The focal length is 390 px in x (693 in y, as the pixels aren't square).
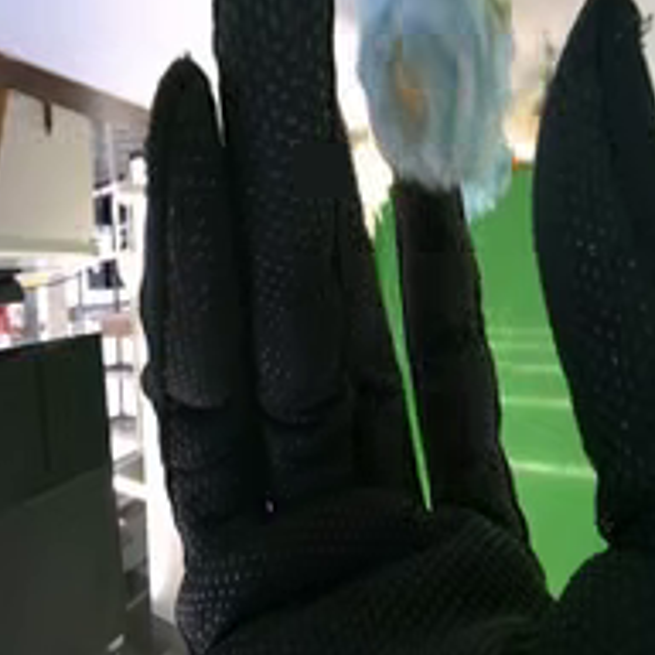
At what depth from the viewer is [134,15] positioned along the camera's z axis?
134 millimetres

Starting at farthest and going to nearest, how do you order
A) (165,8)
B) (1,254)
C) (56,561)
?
1. (56,561)
2. (1,254)
3. (165,8)

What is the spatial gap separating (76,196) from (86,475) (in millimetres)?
1287

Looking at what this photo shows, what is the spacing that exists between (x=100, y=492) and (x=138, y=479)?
3854 millimetres

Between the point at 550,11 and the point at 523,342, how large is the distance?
1.04m

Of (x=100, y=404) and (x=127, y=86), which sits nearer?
(x=127, y=86)

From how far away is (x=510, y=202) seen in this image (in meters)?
1.09

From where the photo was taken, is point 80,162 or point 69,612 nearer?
point 69,612

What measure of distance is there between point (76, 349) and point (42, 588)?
0.24 metres

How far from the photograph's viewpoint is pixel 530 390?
1056 millimetres

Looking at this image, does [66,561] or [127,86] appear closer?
[127,86]

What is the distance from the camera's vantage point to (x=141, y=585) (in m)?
4.03

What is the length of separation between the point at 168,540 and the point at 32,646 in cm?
310.3

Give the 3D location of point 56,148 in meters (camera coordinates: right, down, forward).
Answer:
(-1.176, -0.440, 1.725)

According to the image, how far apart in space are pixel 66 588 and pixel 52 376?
224 millimetres

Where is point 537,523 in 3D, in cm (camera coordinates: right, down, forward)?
(59.2, 31.1, 105.7)

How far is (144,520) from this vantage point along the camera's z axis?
4.26 metres

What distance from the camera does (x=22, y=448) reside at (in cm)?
70.6

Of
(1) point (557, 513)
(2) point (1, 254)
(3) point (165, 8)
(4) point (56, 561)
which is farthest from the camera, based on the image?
(1) point (557, 513)

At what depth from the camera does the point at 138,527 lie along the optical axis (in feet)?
14.04

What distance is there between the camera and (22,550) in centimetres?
70.4

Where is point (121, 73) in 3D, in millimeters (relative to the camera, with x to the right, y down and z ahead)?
(-86, -60, 164)

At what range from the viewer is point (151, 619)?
12.249 feet
